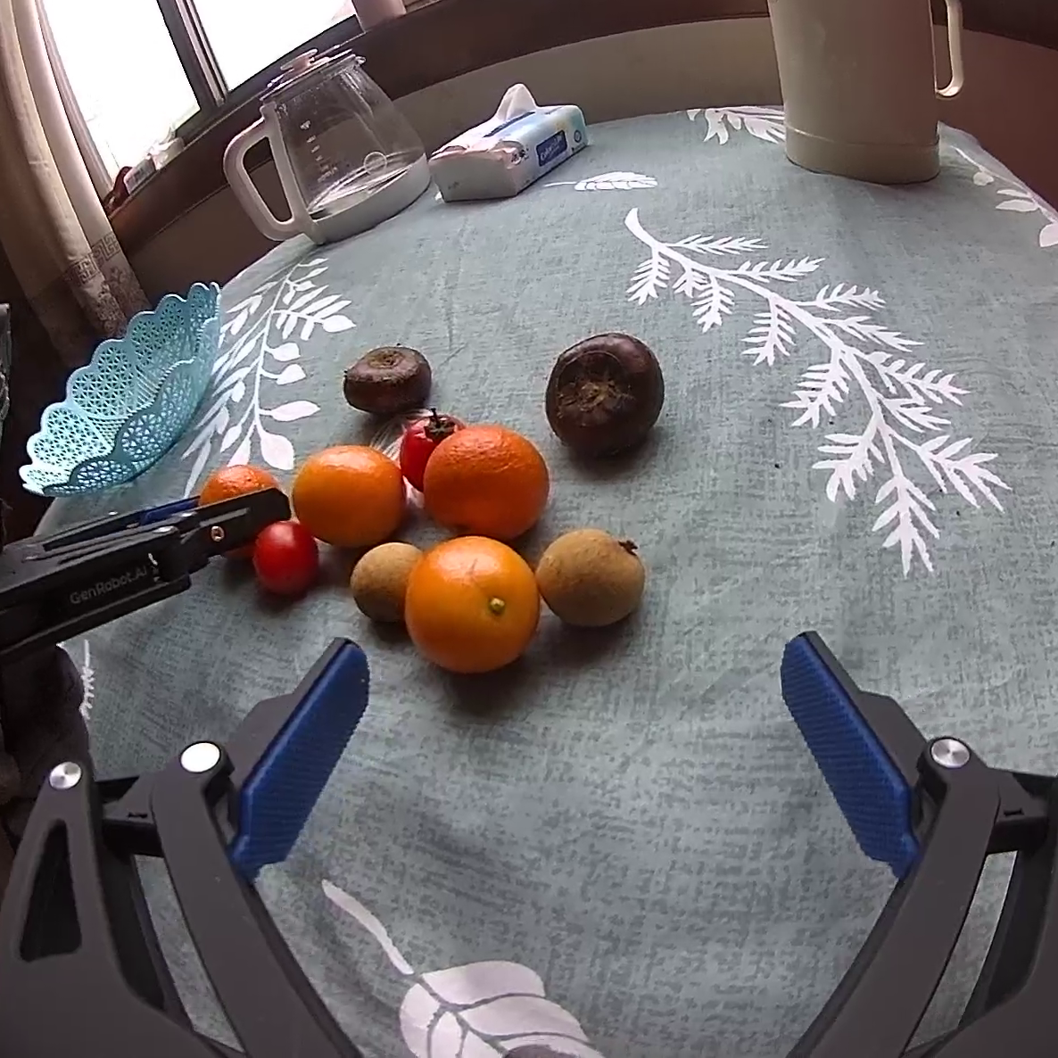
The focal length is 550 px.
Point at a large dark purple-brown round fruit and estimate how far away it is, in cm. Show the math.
Location: (607, 383)
Edge pixels: (604, 334), (604, 455)
Span in pixels = 455 - 334 = 121 px
True span ≈ 4.3 cm
Depth = focal length · true span / span in pixels = 550 · 4.3 / 121 = 19.5 cm
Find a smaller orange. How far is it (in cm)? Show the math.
Location: (473, 600)
Edge pixels: (471, 536), (471, 673)
Span in pixels = 673 - 536 = 137 px
True span ≈ 3.5 cm
Depth = focal length · true span / span in pixels = 550 · 3.5 / 137 = 14.1 cm
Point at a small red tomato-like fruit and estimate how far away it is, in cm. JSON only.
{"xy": [285, 552], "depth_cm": 17.9}
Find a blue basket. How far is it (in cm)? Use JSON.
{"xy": [141, 379], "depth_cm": 36.5}
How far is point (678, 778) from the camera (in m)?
0.114
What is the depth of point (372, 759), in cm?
13.2
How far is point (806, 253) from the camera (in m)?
0.245
